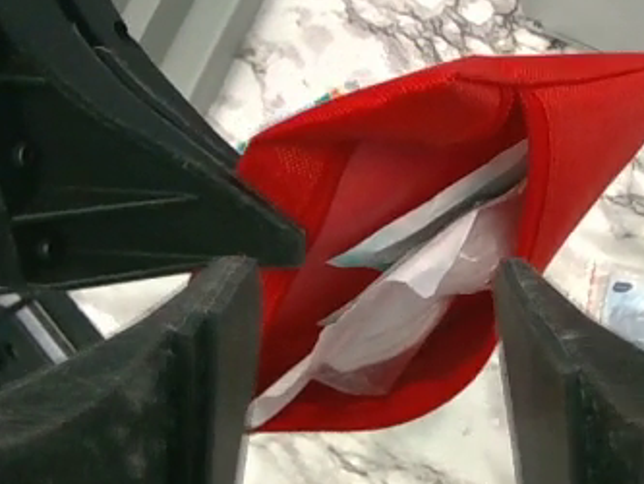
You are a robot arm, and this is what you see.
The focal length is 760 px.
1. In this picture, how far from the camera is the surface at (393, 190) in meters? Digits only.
0.214
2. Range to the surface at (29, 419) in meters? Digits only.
0.076
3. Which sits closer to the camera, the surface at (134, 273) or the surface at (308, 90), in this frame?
surface at (134, 273)
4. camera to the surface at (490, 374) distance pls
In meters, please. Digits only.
0.465
